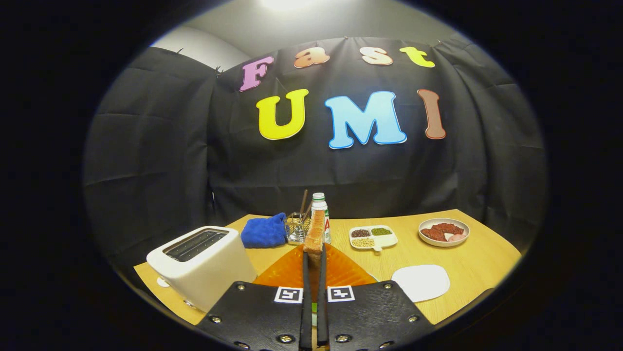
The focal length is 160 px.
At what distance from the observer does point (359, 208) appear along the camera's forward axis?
2.408 feet

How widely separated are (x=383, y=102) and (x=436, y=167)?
447 mm

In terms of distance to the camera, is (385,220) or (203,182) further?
(203,182)

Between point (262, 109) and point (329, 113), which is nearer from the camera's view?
point (329, 113)

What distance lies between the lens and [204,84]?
0.765 m

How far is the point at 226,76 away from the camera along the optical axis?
2.818ft

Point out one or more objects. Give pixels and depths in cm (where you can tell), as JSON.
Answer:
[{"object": "toaster", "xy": [202, 263], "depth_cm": 16.8}, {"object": "desk", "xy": [467, 263]}, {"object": "orange tray", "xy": [340, 272], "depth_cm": 8.8}]

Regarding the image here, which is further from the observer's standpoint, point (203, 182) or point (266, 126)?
point (203, 182)

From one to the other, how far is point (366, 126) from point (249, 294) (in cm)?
75.4

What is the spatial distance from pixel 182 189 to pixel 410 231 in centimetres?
124.3

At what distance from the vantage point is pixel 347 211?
2.459ft

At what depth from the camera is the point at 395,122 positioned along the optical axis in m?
0.623

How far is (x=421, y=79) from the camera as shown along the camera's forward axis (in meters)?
0.543

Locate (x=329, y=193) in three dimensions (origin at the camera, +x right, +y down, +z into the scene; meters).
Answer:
(0.065, 0.065, 0.759)

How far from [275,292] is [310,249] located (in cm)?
5.8

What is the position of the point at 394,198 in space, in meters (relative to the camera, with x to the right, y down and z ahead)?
(0.373, 0.091, 0.690)

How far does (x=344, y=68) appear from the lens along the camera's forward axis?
2.152 feet

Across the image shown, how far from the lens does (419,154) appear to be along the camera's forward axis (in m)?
0.628
